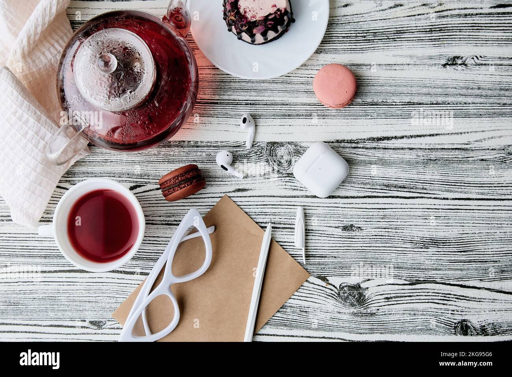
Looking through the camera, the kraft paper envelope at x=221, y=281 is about 530 millimeters away.
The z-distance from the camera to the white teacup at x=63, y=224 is 493 millimeters.
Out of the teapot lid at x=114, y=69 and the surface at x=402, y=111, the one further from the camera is the surface at x=402, y=111.
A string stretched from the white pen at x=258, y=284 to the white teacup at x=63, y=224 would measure 215 millimeters.
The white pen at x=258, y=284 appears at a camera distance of 521 millimeters.
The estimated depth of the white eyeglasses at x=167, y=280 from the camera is 512 millimeters.
